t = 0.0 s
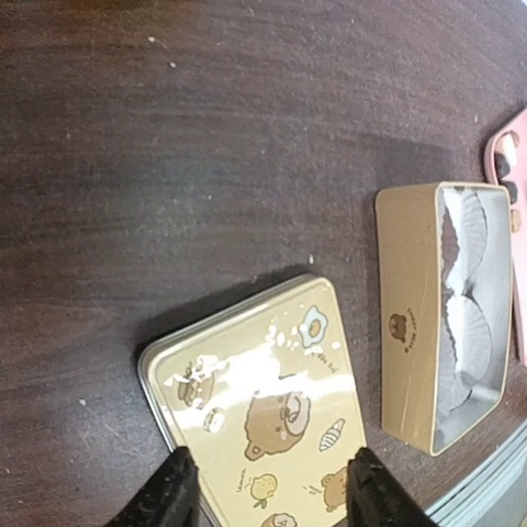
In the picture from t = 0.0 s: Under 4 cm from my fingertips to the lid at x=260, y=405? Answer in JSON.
{"value": false}
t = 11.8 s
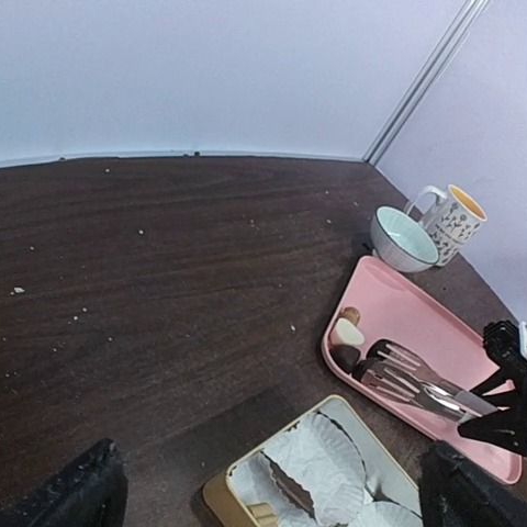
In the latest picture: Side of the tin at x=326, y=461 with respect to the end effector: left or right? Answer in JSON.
{"value": "right"}
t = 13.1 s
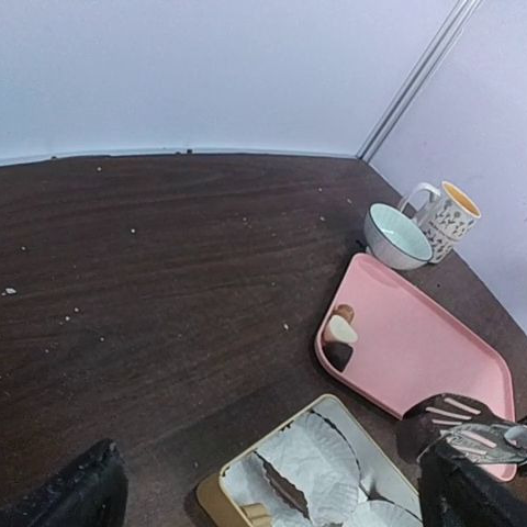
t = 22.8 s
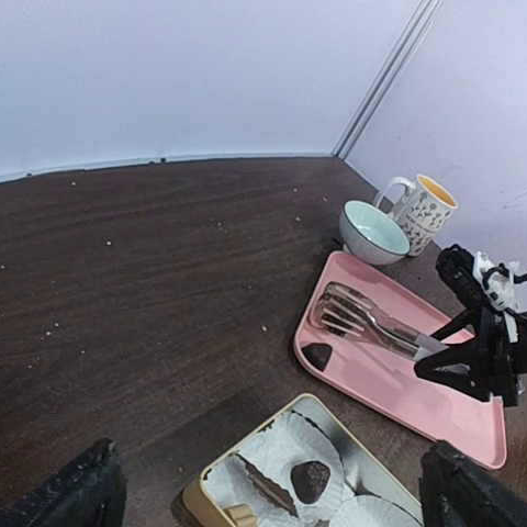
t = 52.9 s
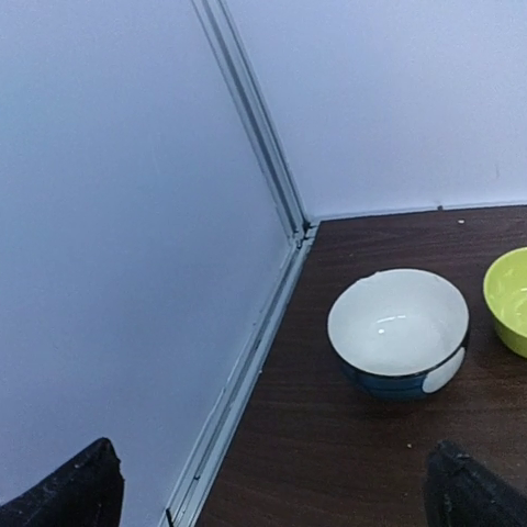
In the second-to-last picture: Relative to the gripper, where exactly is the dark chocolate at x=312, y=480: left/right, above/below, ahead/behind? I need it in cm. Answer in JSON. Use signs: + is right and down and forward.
{"right_cm": 3.0, "down_cm": 15.5, "forward_cm": 9.9}
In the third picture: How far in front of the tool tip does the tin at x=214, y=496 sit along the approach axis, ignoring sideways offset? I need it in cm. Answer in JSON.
{"value_cm": 5.6}
